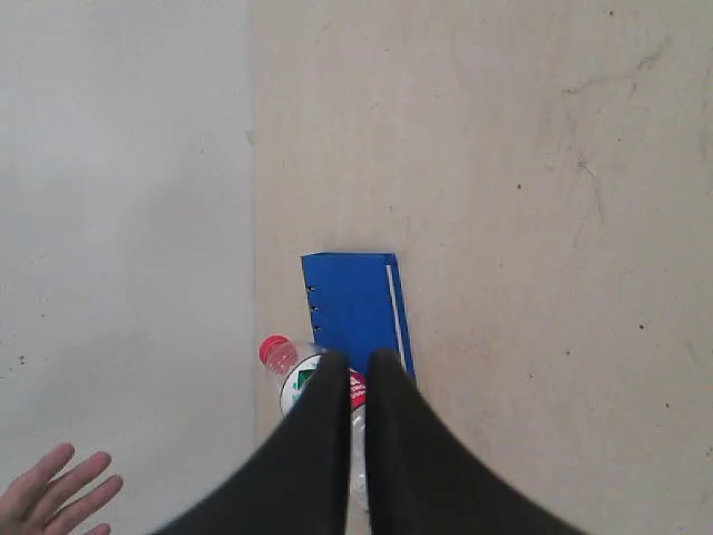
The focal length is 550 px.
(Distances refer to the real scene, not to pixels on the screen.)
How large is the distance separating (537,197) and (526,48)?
0.219ft

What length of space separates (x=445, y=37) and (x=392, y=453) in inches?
10.51

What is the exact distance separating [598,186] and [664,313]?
0.05 meters

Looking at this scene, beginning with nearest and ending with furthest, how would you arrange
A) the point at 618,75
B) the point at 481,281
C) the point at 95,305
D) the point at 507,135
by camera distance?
the point at 618,75, the point at 507,135, the point at 481,281, the point at 95,305

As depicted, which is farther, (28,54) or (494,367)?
(28,54)

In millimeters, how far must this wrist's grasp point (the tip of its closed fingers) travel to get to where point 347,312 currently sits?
340

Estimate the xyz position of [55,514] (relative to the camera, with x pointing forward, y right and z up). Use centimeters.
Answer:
(44.3, -24.0, -21.6)

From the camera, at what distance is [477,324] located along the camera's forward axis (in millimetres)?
314

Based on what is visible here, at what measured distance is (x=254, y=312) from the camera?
32.58 inches

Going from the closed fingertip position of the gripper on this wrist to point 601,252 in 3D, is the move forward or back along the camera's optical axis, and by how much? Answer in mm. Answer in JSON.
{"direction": "forward", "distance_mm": 106}

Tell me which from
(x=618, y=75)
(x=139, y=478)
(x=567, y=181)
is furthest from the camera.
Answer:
(x=139, y=478)

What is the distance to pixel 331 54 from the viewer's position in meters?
0.44

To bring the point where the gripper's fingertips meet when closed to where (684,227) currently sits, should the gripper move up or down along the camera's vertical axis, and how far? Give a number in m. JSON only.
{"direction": "up", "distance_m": 0.038}

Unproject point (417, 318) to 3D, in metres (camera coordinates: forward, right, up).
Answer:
(0.378, 0.043, -0.050)

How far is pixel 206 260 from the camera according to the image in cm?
74.6

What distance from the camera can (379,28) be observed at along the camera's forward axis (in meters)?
0.36

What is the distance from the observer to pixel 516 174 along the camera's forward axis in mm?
265

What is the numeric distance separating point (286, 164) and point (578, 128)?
15.79 inches

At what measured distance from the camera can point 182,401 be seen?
0.82 metres

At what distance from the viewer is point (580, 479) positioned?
25.8cm

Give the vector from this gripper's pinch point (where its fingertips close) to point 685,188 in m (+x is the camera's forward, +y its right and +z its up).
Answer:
(0.070, 0.114, 0.051)

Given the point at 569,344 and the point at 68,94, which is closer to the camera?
the point at 569,344

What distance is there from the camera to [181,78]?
61.4cm

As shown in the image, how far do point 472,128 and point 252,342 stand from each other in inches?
24.88

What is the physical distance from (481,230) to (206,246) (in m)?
0.52

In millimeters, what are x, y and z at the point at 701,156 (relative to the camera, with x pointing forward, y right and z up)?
(183, 115, 29)

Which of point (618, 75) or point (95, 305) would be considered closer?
point (618, 75)
